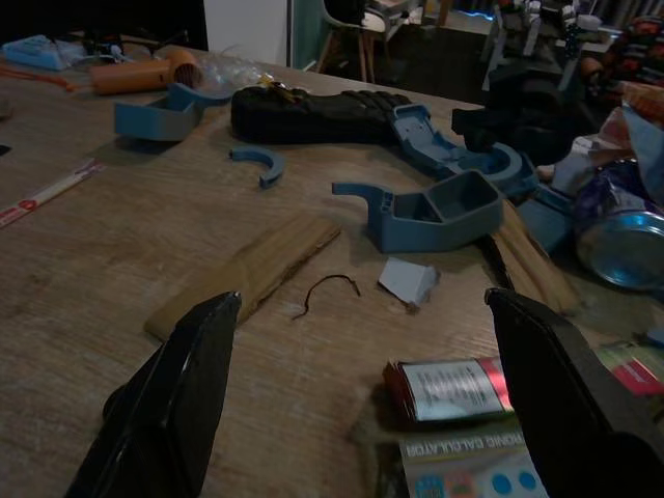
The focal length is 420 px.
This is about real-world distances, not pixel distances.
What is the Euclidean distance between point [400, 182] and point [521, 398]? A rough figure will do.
337 millimeters.

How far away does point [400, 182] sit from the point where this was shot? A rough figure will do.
412 millimeters.

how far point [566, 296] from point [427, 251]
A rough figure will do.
99 millimeters.

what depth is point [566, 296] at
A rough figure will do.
291 millimeters.

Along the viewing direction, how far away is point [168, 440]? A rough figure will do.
66 millimeters.

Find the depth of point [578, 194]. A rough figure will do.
341 millimeters.

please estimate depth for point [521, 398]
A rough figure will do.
89 millimeters.

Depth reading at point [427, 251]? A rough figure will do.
328 millimeters.

